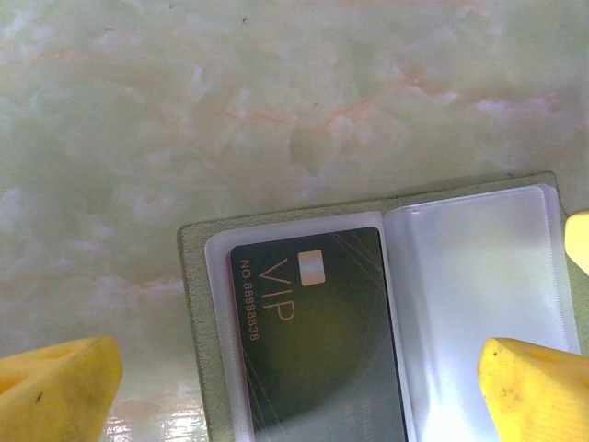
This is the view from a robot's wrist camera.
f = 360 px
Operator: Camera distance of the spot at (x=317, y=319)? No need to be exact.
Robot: Roughly 12 centimeters
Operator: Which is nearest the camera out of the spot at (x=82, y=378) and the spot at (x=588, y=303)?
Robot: The spot at (x=82, y=378)
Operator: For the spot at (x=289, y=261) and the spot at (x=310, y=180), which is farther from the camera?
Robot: The spot at (x=310, y=180)
